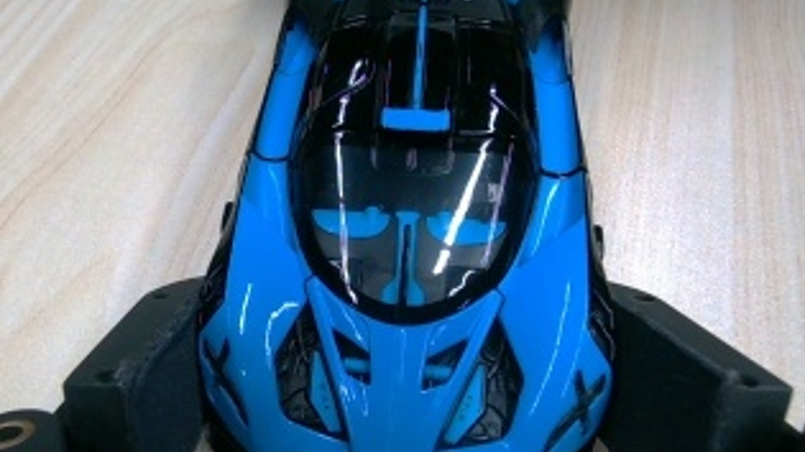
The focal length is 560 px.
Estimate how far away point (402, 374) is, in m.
0.086
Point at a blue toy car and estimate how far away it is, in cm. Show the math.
Pixel: (407, 310)
Opposite edges: (213, 261), (599, 261)
Apparent size = 599 - 213 = 386 px
Actual size ~ 5.8 cm
Distance from the camera = focal length * actual size / apparent size = 560 * 5.8 / 386 = 8.4 cm
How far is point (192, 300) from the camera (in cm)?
8.4
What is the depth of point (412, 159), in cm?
8.5
